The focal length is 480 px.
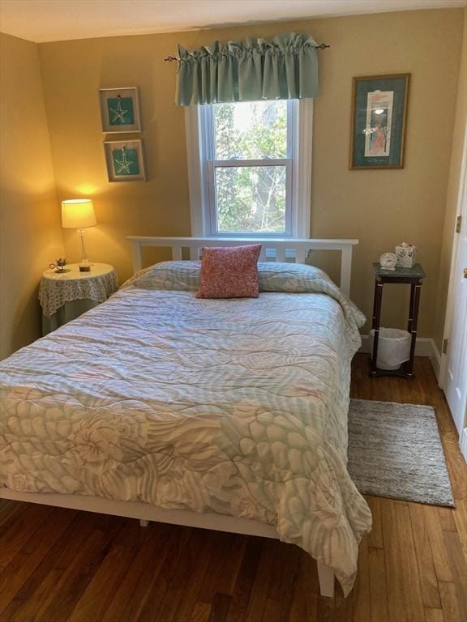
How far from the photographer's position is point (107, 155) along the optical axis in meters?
3.66

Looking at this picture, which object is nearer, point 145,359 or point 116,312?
point 145,359

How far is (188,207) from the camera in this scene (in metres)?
3.65

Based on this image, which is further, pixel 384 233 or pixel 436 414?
pixel 384 233

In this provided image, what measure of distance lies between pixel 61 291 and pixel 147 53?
183cm

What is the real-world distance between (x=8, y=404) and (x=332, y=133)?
265cm

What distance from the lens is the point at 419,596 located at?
5.41 feet

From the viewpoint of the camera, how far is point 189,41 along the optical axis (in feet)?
10.8

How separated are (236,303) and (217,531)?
1333 mm

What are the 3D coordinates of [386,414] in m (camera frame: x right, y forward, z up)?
(0.89, 2.78, -0.60)

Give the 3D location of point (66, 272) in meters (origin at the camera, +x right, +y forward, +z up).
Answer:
(-1.29, 3.69, 0.30)

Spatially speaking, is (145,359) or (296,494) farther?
(145,359)

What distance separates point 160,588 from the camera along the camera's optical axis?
5.58 feet

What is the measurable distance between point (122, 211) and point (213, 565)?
9.11 ft

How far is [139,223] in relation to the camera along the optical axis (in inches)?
149

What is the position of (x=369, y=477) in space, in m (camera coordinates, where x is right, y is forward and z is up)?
(0.64, 2.24, -0.78)

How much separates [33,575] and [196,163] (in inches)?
109

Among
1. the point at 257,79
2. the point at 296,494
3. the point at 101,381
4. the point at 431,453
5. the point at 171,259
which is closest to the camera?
the point at 296,494

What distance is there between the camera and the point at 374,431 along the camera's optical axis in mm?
2609

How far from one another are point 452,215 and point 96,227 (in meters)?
2.65

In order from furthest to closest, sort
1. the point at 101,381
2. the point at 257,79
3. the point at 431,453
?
the point at 257,79 > the point at 431,453 > the point at 101,381

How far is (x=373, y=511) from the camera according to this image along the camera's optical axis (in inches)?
80.9

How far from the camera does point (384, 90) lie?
3.12 m
